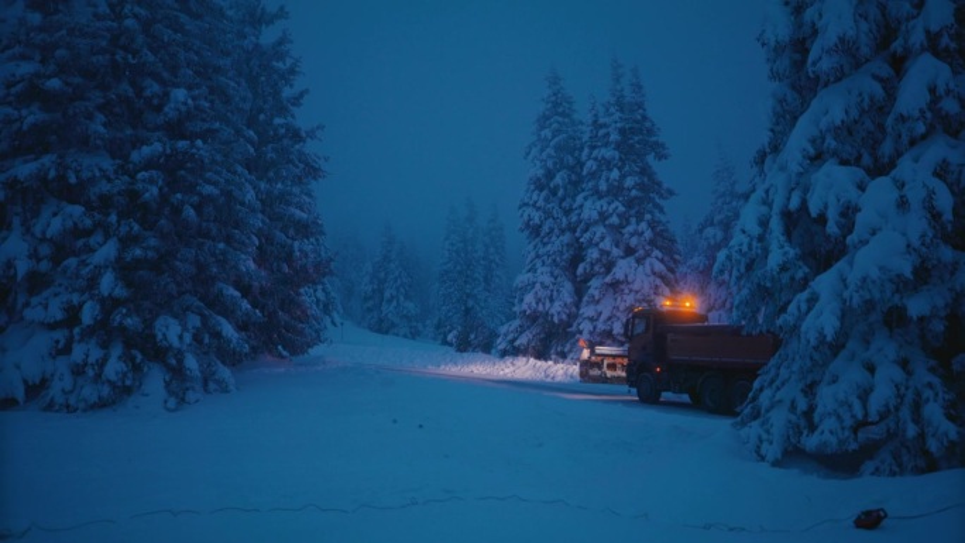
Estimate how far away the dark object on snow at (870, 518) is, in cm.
676.6
